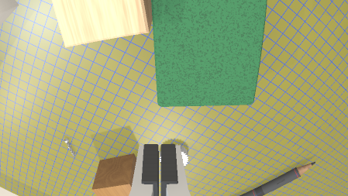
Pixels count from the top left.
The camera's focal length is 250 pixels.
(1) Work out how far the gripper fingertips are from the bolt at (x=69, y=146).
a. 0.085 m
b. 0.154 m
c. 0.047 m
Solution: b
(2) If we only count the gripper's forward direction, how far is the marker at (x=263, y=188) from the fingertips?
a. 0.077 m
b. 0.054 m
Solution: a
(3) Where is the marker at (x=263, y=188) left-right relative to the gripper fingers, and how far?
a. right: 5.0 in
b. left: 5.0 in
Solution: a
